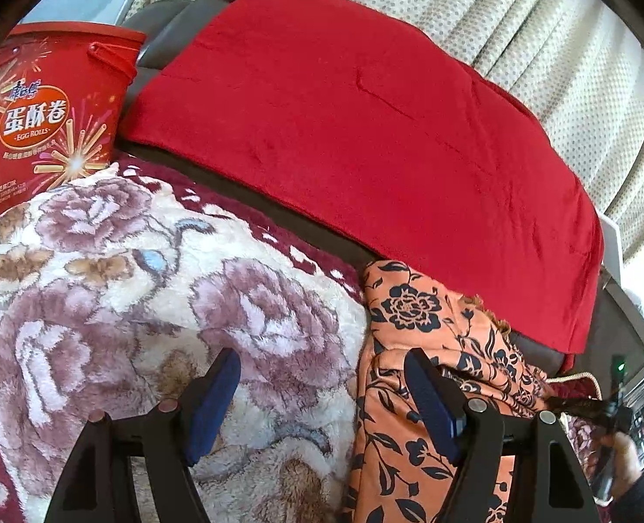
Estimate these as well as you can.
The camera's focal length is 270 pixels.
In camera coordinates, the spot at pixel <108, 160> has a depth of 10.4 inches.
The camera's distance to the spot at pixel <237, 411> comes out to 5.6 inches.
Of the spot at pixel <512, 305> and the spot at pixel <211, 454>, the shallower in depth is the spot at pixel <211, 454>.
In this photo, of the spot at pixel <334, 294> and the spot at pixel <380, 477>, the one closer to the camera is the spot at pixel <380, 477>.
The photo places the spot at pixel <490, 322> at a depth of 13.2 inches.
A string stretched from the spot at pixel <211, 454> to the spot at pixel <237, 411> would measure 1.3 inches.
